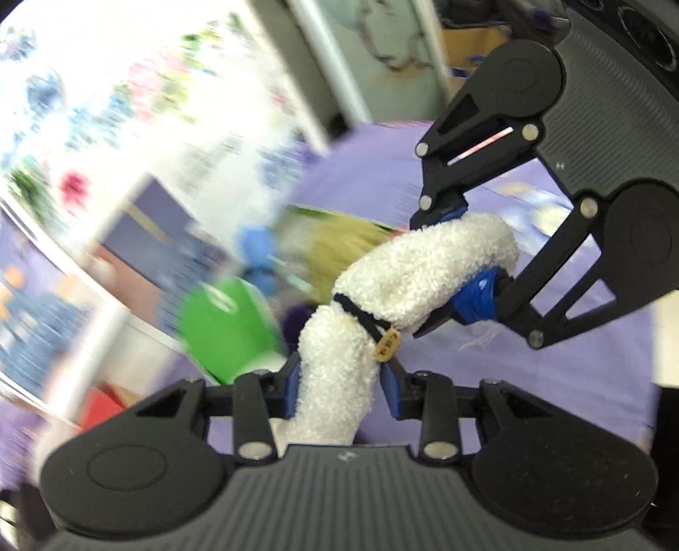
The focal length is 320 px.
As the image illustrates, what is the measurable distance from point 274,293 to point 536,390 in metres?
0.311

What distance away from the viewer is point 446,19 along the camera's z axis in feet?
3.208

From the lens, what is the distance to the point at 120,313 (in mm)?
356

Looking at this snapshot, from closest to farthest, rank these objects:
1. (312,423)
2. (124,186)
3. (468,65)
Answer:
(312,423) < (124,186) < (468,65)

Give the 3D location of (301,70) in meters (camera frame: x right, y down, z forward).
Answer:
(-0.107, -0.464, 0.576)

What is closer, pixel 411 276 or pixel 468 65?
pixel 411 276

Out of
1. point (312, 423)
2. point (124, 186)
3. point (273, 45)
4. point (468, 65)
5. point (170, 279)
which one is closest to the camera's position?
point (312, 423)

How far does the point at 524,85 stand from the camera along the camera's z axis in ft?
0.334

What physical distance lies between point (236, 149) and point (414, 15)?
1.055 meters

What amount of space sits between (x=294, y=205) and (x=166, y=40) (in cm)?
36.6

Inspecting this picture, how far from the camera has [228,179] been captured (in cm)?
48.9

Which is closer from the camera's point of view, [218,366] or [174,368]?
[218,366]

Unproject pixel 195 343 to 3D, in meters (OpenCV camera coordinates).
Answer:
(-0.202, 0.081, 0.373)

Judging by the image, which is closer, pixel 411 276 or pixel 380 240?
pixel 411 276

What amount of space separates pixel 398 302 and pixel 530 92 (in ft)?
0.366

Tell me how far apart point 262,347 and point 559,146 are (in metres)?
0.335

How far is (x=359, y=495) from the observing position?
4.6 centimetres

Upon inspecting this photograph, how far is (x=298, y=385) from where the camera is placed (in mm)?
131

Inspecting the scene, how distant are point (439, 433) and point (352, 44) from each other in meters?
0.897

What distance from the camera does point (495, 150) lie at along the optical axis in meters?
0.121

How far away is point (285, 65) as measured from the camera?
0.537 metres

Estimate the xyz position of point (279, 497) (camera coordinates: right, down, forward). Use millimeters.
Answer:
(-12, 37, 44)

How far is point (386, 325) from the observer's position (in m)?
0.136
